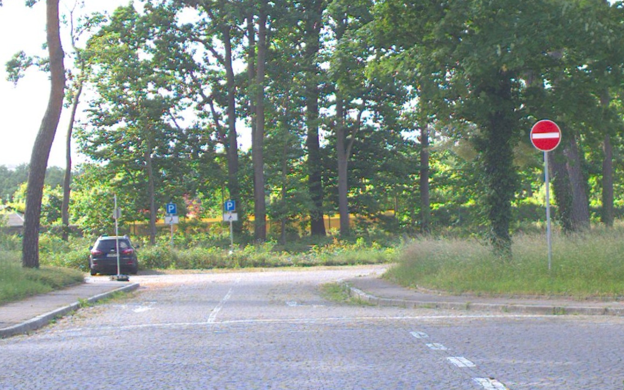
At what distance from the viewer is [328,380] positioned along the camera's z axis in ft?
63.5

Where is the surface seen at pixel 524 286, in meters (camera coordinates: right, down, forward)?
(4.13, 1.76, 38.95)

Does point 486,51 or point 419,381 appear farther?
point 486,51

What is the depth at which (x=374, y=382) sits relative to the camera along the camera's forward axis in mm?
18839

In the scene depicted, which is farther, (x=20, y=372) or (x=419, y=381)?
(x=20, y=372)

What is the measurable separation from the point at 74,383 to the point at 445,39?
2665cm

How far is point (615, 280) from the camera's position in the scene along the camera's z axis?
3668 centimetres

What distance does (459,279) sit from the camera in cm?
4298

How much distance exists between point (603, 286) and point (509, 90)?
8.06 meters

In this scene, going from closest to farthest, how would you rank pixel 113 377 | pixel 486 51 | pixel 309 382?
pixel 309 382
pixel 113 377
pixel 486 51

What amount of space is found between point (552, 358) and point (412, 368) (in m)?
1.86

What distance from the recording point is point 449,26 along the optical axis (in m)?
44.2

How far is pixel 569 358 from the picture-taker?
21.6m

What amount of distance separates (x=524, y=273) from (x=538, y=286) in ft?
5.64

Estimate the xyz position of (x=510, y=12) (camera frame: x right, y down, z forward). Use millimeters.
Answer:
(3946, -3590, 40029)

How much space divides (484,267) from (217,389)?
968 inches

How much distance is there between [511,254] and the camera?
1727 inches

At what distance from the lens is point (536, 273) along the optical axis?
39214mm

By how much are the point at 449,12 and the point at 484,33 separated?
0.91 m

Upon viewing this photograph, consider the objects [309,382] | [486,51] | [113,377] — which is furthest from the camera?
[486,51]

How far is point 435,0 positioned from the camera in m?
42.8

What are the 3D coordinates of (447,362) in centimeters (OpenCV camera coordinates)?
(143, 175, 2100)
